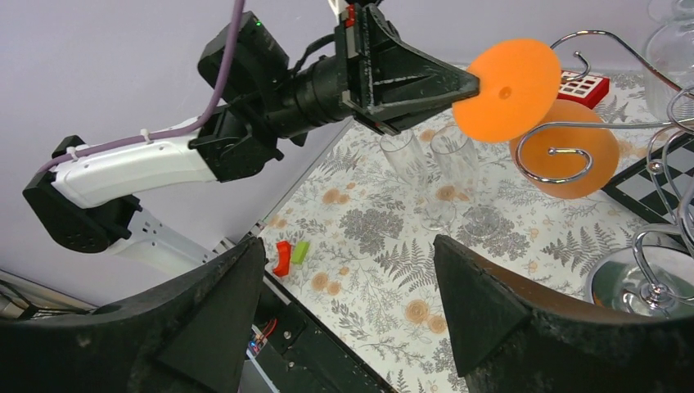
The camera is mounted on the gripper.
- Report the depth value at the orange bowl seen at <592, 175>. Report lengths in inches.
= 12.3
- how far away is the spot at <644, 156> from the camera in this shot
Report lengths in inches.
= 21.7
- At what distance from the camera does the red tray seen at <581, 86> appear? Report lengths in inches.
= 25.5
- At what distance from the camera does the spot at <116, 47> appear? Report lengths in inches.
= 26.4
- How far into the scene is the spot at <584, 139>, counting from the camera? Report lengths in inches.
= 11.9
